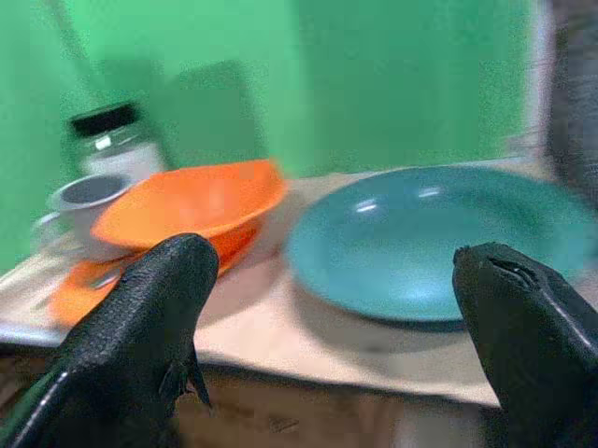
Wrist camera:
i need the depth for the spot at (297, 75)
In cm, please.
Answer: 48.3 cm.
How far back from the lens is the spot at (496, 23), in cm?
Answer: 39.5 cm.
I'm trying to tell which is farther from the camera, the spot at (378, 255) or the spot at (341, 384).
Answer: The spot at (378, 255).
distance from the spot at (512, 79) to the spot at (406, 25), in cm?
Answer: 13.0 cm.
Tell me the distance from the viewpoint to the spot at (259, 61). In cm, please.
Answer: 48.9 cm.
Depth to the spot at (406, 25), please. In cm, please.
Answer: 42.0 cm.
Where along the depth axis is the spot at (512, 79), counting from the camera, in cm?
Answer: 41.6 cm.
